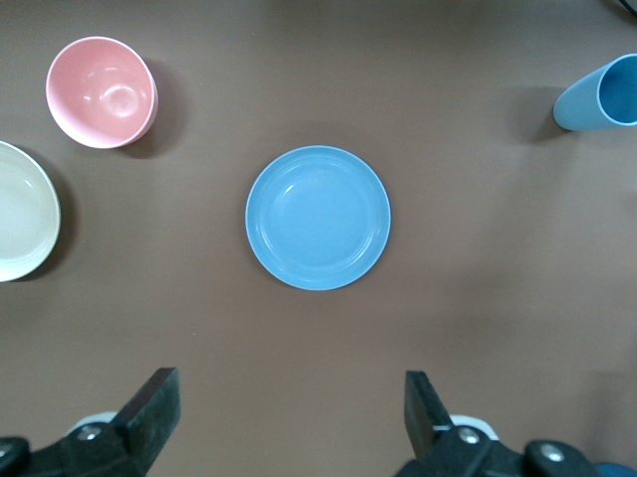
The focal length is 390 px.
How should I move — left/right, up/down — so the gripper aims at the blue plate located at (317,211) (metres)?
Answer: 0.009 m to the right, 0.056 m up
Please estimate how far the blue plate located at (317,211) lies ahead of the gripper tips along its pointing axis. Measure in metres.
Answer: 0.392 m
